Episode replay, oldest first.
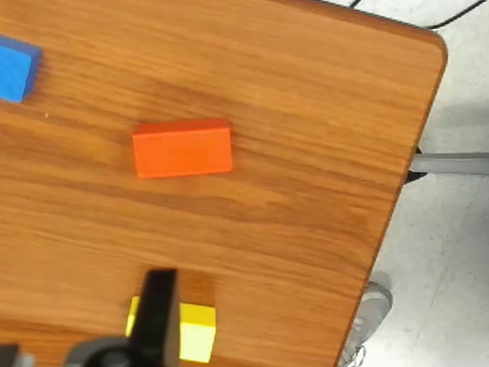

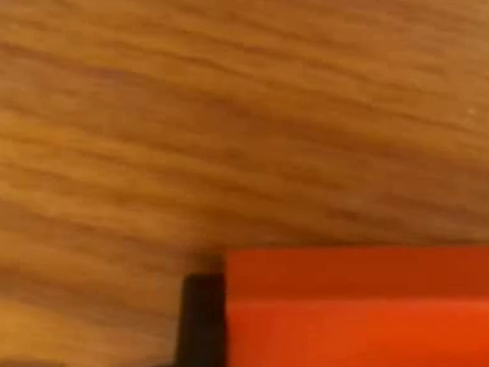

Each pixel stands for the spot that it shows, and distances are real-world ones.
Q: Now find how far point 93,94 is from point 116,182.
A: 0.016 meters
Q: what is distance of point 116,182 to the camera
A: 0.166 meters
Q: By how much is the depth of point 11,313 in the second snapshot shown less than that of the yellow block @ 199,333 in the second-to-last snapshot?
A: 0.280 meters
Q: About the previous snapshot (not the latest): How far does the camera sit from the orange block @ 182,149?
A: 0.401 meters
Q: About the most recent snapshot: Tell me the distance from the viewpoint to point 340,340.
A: 0.141 meters
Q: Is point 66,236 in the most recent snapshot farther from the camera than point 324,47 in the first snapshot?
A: no
